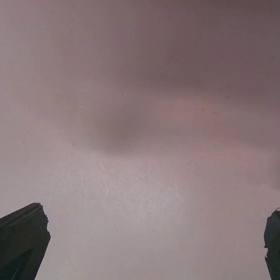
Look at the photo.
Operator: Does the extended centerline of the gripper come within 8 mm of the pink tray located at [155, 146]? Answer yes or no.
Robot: no
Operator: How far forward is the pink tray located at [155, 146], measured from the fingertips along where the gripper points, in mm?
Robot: Still 30 mm.
